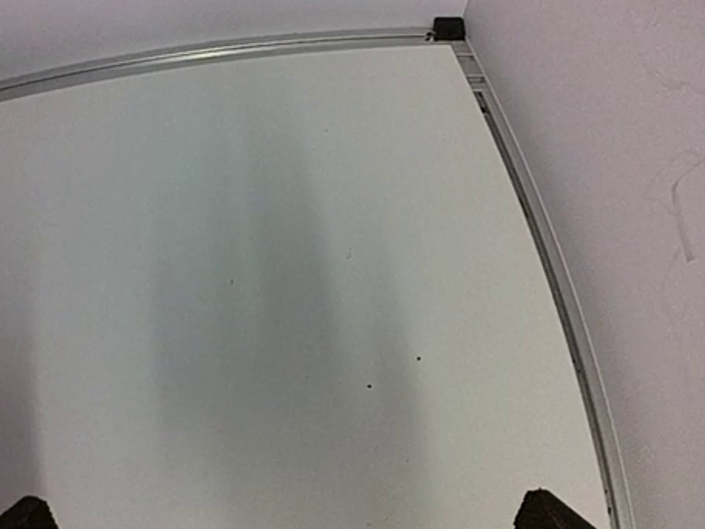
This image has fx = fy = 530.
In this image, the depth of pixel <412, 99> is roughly 43.2 cm.
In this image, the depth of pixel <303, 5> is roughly 45.1 cm.
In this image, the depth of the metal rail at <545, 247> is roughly 38.5 cm.
